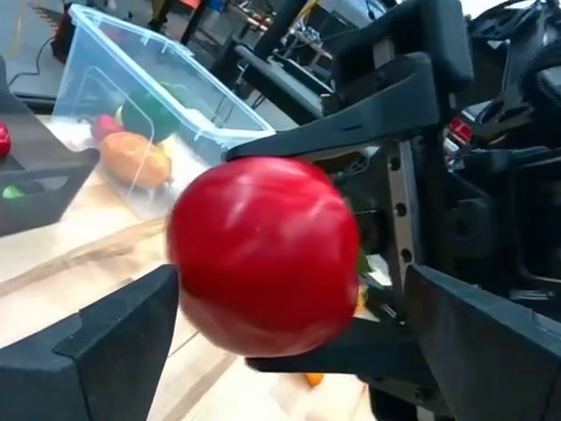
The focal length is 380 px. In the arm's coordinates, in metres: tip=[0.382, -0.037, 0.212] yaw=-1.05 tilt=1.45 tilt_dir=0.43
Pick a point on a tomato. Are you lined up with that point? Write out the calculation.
Tomato: pixel (262, 263)
Where the gripper would land if it went straight down: (294, 280)
Error right in the picture ≈ -0.013 m
Error up in the picture ≈ -0.006 m (measured parallel to the ground, though from here the point appears above the landing spot)
Picture right, in the arm's axes = (cos(yaw), sin(yaw)) = (cos(-1.05), sin(-1.05)) = (0.498, -0.867)
Picture up, in the arm's axes = (-sin(yaw), cos(yaw)) = (0.867, 0.498)
Move = error right × picture right + error up × picture up = -0.013 × (0.498, -0.867) + (-0.006) × (0.867, 0.498) = (-0.012, 0.008) m
Target = tip + move = (0.382, -0.037) + (-0.012, 0.008) = (0.370, -0.029) m
Length of the move = √((-0.012)² + 0.008²) = 0.014 m
Lined up (within 0.02 m)? 0.014 < 0.02, so yes
